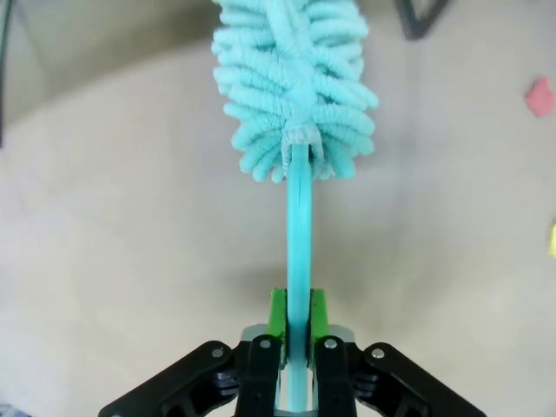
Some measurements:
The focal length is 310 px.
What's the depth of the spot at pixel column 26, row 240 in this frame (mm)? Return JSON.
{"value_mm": 249}
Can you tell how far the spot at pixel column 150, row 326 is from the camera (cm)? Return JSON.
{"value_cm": 23.9}
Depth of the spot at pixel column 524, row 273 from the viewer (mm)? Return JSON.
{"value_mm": 187}
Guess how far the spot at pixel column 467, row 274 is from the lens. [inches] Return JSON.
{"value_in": 7.7}
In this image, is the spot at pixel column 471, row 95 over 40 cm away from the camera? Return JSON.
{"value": false}
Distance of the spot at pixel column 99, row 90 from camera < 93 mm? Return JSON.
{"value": false}
